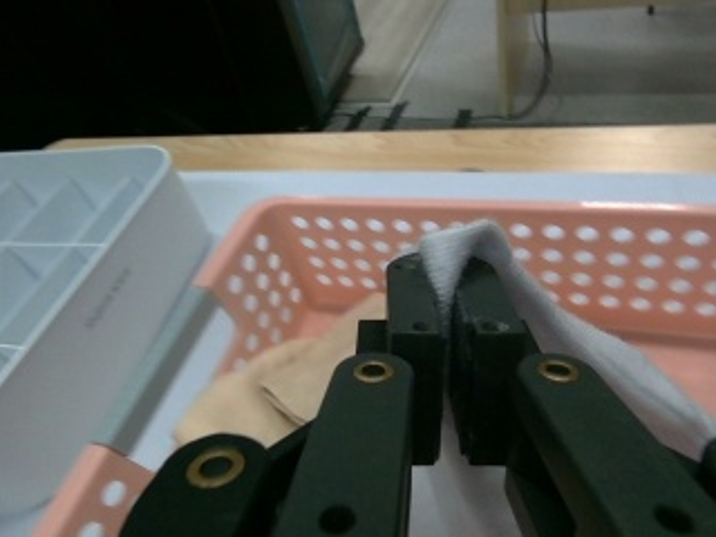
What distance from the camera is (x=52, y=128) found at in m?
1.288

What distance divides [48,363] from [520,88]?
5.542 feet

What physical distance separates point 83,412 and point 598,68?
5.985 ft

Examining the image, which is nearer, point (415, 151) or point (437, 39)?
point (415, 151)

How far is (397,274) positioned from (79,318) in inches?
9.52

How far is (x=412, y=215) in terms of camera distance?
246 millimetres

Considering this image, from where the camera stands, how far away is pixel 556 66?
1676 mm

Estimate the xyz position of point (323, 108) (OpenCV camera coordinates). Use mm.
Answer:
(-114, -546, 1670)

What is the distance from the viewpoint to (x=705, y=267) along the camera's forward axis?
0.684 feet

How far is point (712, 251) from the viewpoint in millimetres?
202

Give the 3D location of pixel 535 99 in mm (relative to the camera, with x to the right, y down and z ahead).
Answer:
(592, -561, 1567)

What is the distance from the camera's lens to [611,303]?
243 mm

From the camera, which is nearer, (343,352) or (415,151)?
(343,352)

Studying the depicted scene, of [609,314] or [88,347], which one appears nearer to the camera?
[609,314]

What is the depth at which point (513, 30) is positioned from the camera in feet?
4.704

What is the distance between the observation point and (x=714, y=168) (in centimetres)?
33.3

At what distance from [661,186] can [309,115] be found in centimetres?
139.7

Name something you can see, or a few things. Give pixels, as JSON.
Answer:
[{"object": "white cloth", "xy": [596, 345]}]
